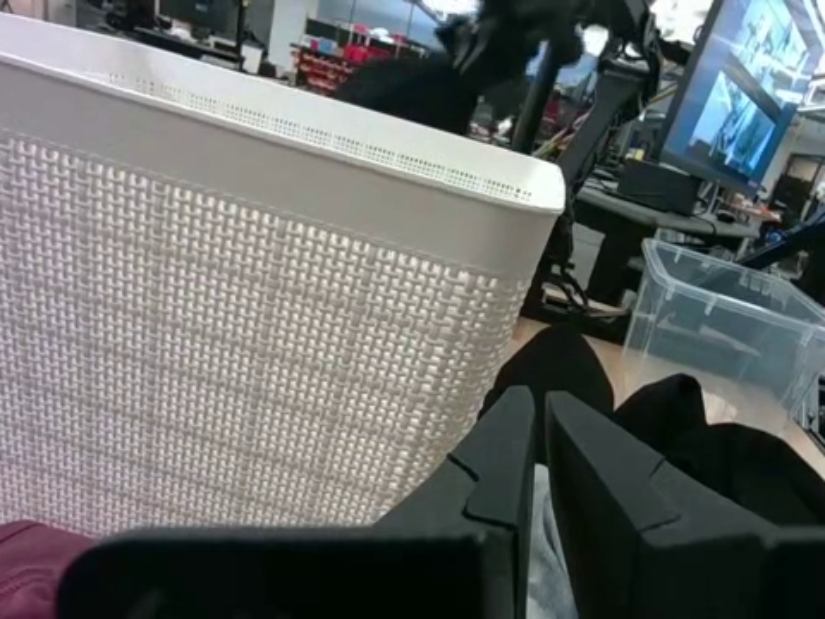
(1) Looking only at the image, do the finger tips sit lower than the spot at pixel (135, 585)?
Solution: No.
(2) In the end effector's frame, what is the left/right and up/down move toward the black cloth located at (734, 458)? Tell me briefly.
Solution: You'd move 7.1 in right and 7.8 in down.
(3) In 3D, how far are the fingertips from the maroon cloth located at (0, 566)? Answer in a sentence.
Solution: From the fingertips, the distance to the maroon cloth located at (0, 566) comes to 9.7 in.
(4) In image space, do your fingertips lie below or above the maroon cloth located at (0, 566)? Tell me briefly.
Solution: The fingertips appear above the maroon cloth located at (0, 566) in the picture.
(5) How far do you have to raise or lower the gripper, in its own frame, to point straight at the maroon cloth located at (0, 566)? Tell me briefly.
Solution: Shift 4.5 in down.
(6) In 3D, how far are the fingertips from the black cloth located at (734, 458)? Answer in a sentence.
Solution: From the fingertips, the distance to the black cloth located at (734, 458) comes to 15.1 in.
